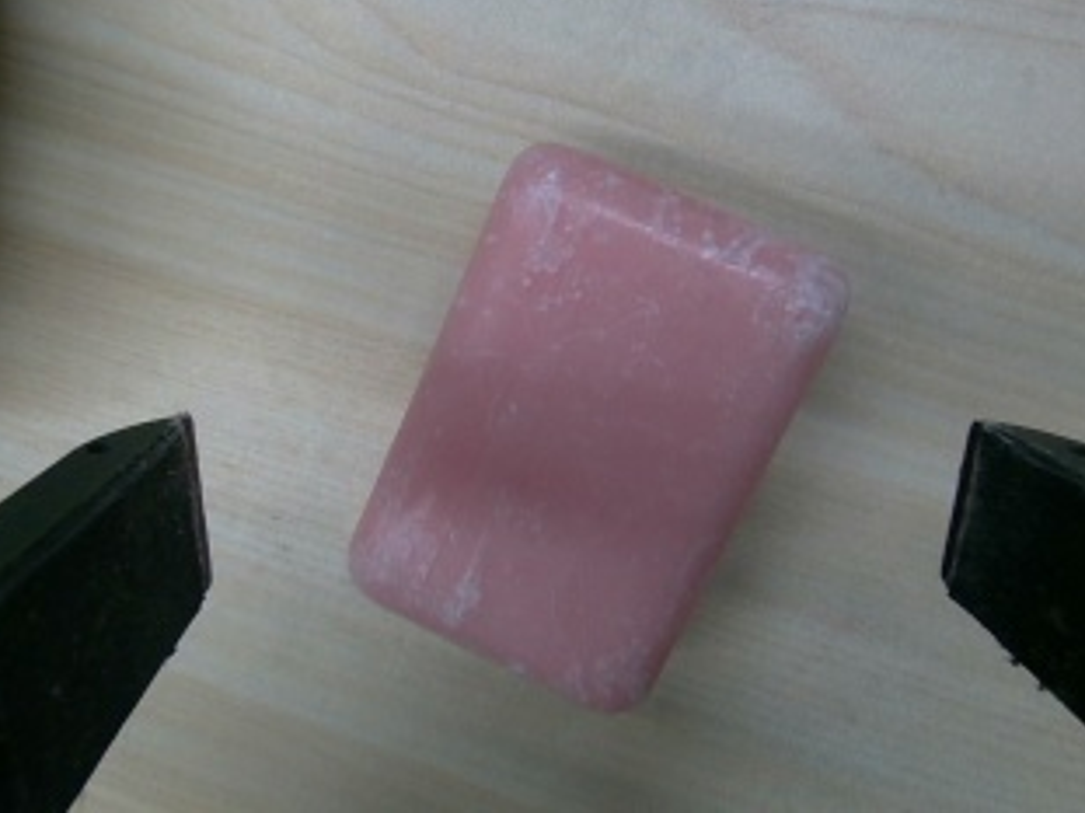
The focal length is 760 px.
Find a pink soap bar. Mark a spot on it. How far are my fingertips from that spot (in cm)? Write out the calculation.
Where the fingertips would meet: at (564, 438), depth ≈ 11.2 cm
Pink soap bar: at (643, 326), depth ≈ 10.7 cm
Forward = object depth - fingertip depth = 10.7 - 11.2 = -0.5 cm
Right of the fingertips ≈ 1.1 cm
Down from the fingertips ≈ -1.6 cm
Total distance = sqrt(forward^2 + right^2 + down^2) = sqrt((-0.5)^2 + 1.1^2 + (-1.6)^2) = 2.0 cm
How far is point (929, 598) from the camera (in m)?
0.134
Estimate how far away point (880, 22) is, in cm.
12.5
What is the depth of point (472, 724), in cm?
15.1
